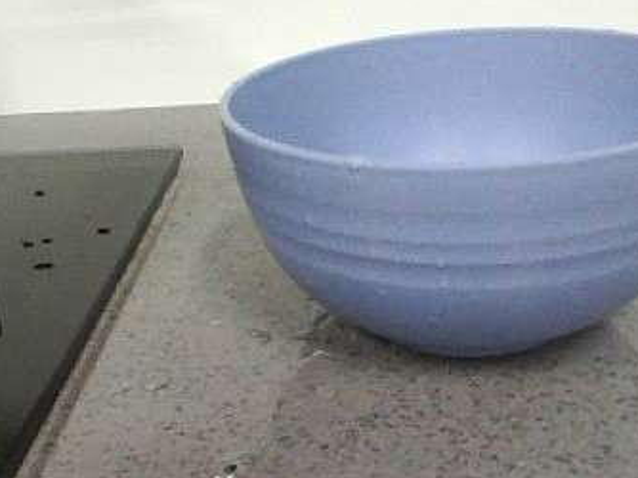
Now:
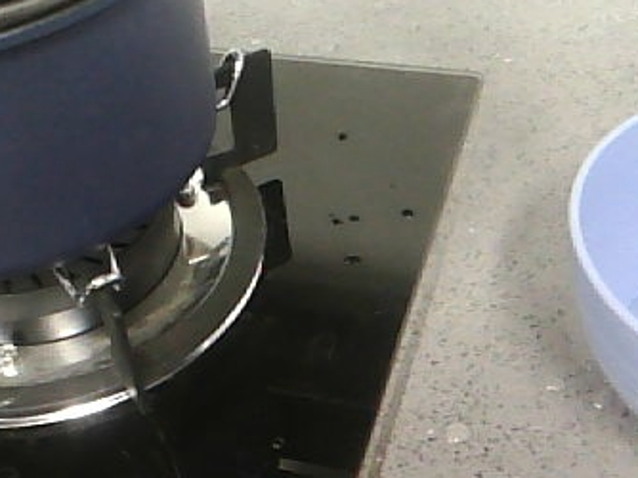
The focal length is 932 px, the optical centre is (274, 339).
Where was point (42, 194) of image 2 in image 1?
out of view
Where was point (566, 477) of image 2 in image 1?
[271, 394]
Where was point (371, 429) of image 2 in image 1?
[58, 392]
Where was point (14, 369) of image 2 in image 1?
out of view
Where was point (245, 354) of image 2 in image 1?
out of view
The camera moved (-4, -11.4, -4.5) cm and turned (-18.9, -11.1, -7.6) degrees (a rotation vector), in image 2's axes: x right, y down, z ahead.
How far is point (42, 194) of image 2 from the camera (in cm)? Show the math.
Match in image 1: out of view, so can't triangulate
Depth ≈ 27.1 cm
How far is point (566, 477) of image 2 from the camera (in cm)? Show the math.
Match in image 1: (271, 394)
Lens distortion: small
Corrected for the turn = (271, 394) rotated by (18.9, 11.1, 7.6) degrees = (472, 90)
Parallax in y = 90 − 477 = -387 px
Pixels from centre = 90 − 339 = -249 px
Depth = (focal length × move down − pixels from centre × move ahead) ÷ parallax = (932 × (-11.4) − (-249) × (-4.5)) ÷ (-387) = (-10624.8 − 1120.5) ÷ (-387) = -11745.3 ÷ (-387) = 30.3 cm
